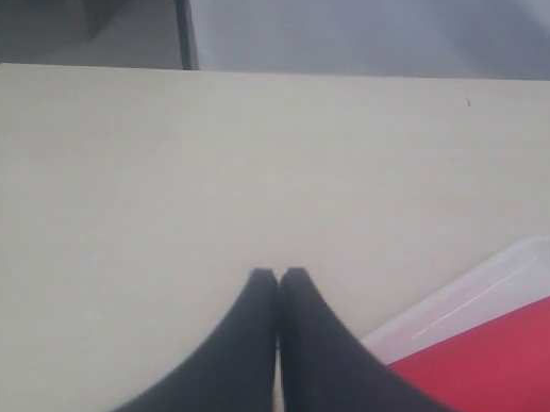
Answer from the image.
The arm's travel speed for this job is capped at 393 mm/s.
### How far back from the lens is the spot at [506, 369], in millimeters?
It's roughly 287 mm from the lens.

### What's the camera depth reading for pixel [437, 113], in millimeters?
It's 572 mm away.

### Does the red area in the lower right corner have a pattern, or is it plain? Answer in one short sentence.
The red area is plain, with no visible pattern.

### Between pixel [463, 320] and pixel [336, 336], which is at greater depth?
Pixel [463, 320] is deeper.

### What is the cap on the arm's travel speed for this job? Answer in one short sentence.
The arm's travel speed is capped at 393 mm/s.

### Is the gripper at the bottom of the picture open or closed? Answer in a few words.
Closed, or very nearly so

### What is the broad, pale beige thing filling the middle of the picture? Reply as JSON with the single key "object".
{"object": "tabletop"}

